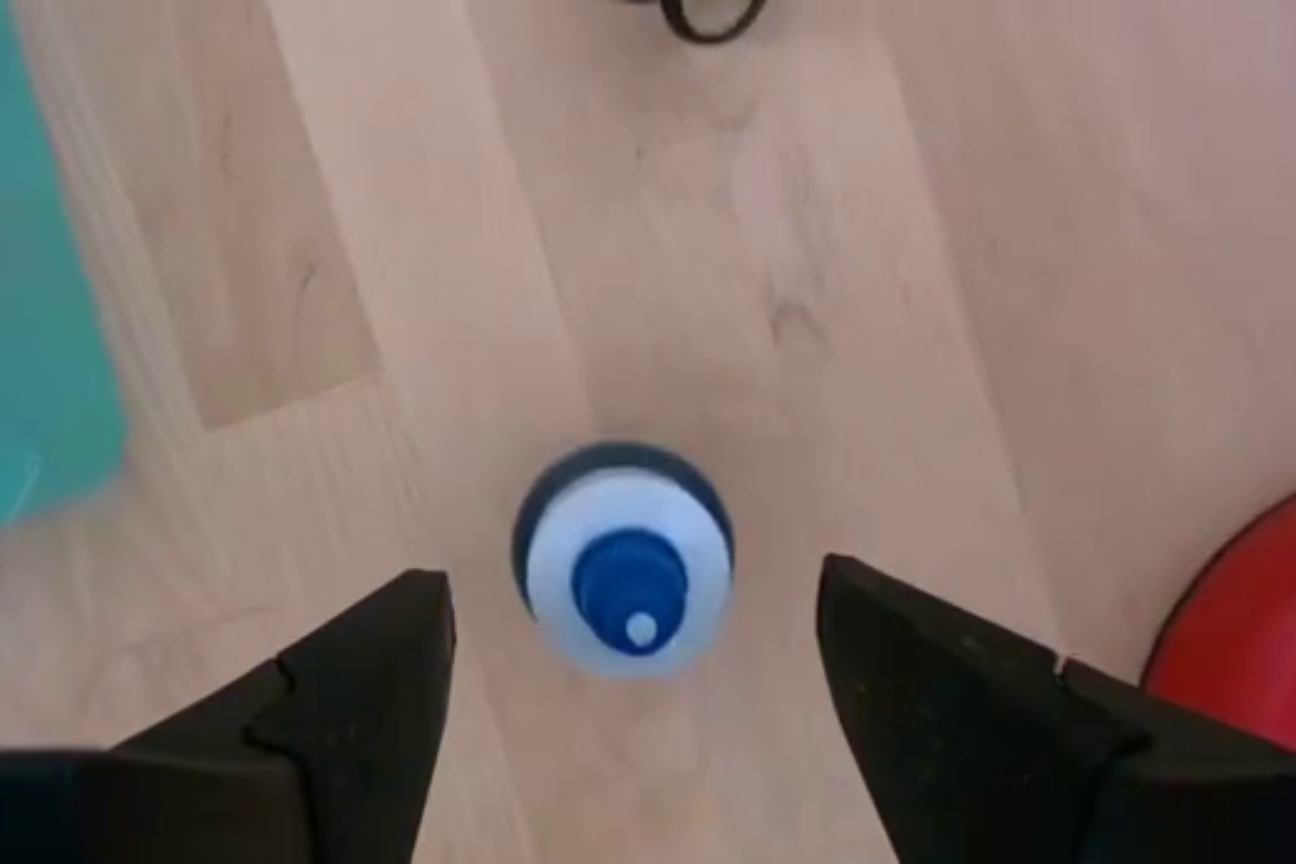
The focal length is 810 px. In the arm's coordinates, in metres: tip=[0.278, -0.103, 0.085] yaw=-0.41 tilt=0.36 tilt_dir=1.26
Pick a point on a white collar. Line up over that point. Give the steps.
White collar: at (557, 574)
Going straight down, the gripper lands at: (640, 587)
Error right in the picture ≈ -0.011 m
Error up in the picture ≈ 0.003 m
Picture right, in the arm's axes = (cos(yaw), sin(yaw)) = (cos(-0.41), sin(-0.41)) = (0.917, -0.399)
Picture up, in the arm's axes = (-sin(yaw), cos(yaw)) = (0.399, 0.917)
Move = error right × picture right + error up × picture up = -0.011 × (0.917, -0.399) + 0.003 × (0.399, 0.917) = (-0.009, 0.007) m
Target = tip + move = (0.278, -0.103) + (-0.009, 0.007) = (0.269, -0.096) m
Distance to move = √((-0.009)² + 0.007²) = 0.011 m
Lined up to begin with (within 0.02 m)? 0.011 < 0.02, so yes
